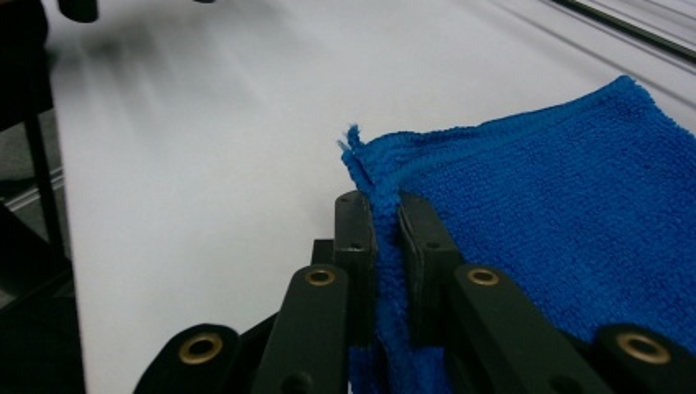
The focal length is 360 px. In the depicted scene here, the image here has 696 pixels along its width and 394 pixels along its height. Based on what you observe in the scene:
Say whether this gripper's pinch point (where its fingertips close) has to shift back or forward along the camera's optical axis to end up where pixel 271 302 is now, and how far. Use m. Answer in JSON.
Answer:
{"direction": "forward", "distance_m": 0.030}

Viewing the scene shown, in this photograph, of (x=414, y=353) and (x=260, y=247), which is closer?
(x=414, y=353)

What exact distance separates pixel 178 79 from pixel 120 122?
45mm

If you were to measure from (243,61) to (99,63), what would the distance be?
119mm

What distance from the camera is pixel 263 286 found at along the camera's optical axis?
0.147 meters

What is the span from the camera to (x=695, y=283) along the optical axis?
0.098 m

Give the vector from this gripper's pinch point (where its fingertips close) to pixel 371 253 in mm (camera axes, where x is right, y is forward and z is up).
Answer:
(-4, -37, -6)

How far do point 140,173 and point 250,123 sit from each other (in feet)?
0.213

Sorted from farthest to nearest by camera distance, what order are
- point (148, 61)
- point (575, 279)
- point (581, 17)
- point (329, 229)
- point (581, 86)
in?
point (148, 61), point (581, 17), point (581, 86), point (329, 229), point (575, 279)

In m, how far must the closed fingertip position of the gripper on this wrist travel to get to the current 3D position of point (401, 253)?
0.025

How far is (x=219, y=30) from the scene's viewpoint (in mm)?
261

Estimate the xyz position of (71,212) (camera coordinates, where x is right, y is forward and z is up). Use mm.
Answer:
(-145, 186, -8)

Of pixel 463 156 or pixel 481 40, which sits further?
pixel 481 40

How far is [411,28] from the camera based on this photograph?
22.6 cm

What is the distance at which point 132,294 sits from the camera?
0.154 meters

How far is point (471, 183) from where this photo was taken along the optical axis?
12.6 cm

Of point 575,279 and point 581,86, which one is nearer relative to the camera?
point 575,279

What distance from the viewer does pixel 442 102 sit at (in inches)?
7.36

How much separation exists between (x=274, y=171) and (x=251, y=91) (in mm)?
67

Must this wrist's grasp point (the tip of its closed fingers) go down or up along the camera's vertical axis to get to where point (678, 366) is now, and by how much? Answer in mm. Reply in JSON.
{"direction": "down", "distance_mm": 17}

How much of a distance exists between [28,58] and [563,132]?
33.9 cm

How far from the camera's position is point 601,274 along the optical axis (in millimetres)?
100

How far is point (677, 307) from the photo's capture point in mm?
93

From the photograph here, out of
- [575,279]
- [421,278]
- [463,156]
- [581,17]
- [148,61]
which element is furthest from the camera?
[148,61]

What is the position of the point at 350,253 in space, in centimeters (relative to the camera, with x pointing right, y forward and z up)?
(0.1, 7.5, -1.2)

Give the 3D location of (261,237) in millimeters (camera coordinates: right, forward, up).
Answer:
(-38, 160, -18)

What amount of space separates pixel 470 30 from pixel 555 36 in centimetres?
4.7
